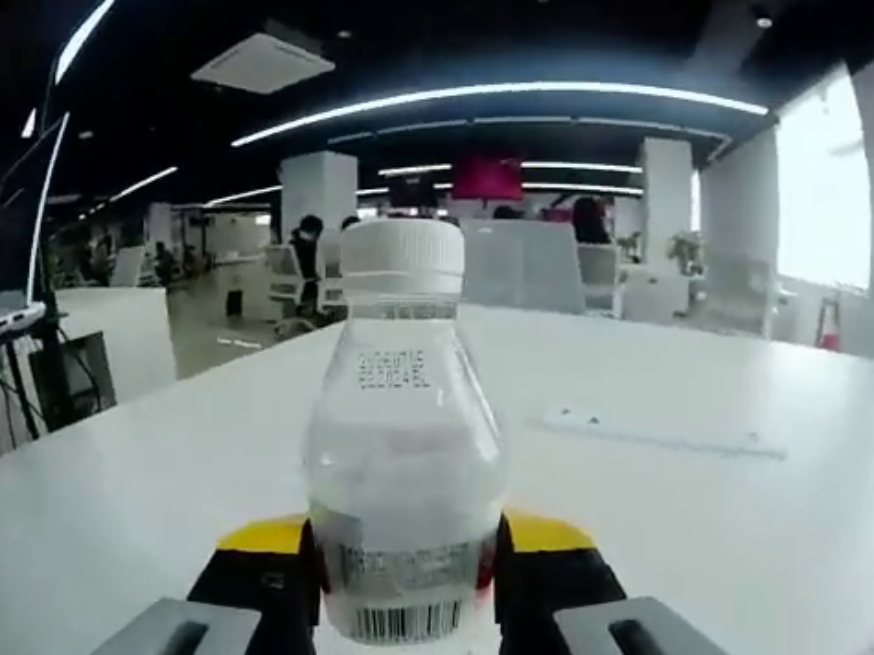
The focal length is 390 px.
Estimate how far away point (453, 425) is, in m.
0.089
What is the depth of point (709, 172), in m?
3.597
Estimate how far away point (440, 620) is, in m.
0.095
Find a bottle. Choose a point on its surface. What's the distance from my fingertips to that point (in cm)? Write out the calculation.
Where the fingertips would meet: at (436, 502), depth ≈ 12.8 cm
Bottle: at (403, 457), depth ≈ 8.4 cm
Ahead = object depth − fingertip depth = 8.4 − 12.8 = -4.4 cm
Right of the fingertips ≈ -1.1 cm
Down from the fingertips ≈ -3.0 cm
Distance = √(ahead² + right² + down²) = √((-4.4)² + (-1.1)² + (-3.0)²) = 5.4 cm
